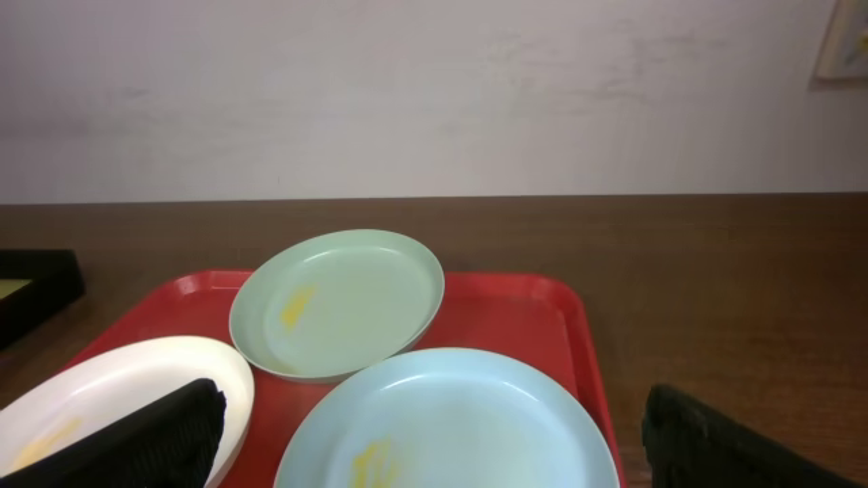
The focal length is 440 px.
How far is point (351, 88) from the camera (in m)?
0.576
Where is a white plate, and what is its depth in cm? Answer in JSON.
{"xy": [110, 393], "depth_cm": 33.3}
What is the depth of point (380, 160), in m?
0.620
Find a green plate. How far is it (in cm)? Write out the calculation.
Location: (339, 298)
Edges: (240, 350), (434, 256)
Size in the image = √((434 − 240)² + (350 − 256)²) = 216 px
Physical size ≈ 18.2 cm
Depth = focal length × physical size ÷ size in the image = 440 × 18.2 ÷ 216 = 37.1 cm
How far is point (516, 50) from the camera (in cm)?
52.4
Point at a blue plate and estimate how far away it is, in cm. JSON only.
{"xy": [448, 415], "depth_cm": 29.1}
